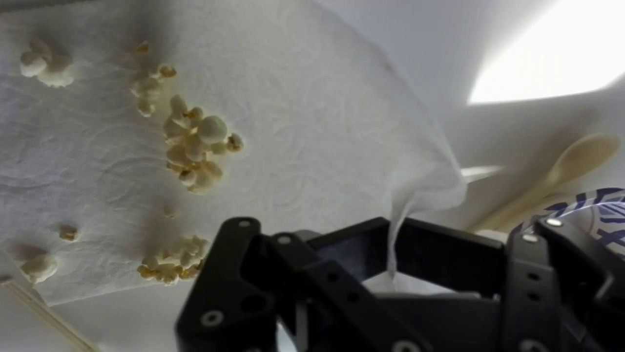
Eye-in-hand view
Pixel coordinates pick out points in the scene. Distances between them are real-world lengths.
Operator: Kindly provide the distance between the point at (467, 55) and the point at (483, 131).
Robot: 5.5 centimetres
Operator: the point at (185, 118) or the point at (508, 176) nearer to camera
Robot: the point at (185, 118)
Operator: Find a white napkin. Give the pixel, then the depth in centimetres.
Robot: (293, 122), 21.8 centimetres
